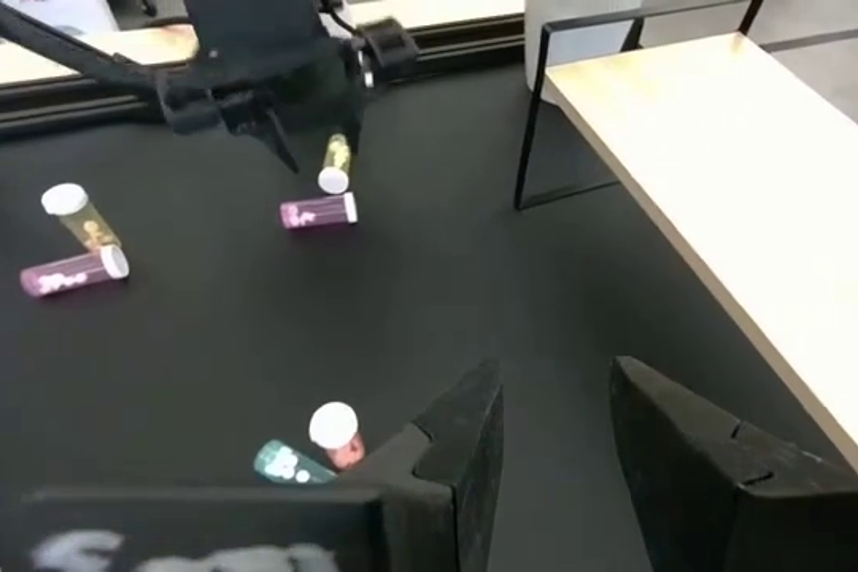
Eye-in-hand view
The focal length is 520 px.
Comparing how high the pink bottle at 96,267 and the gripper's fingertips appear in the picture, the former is higher.
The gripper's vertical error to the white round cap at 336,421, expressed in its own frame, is 13 cm down.
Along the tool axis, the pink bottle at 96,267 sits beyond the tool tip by 29 cm.
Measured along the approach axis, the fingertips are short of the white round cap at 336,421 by 16 cm.
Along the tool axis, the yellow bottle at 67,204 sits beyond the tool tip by 28 cm.
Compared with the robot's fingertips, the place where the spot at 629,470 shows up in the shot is lower.
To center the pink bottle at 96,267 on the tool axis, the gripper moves 34 cm left and 7 cm down.
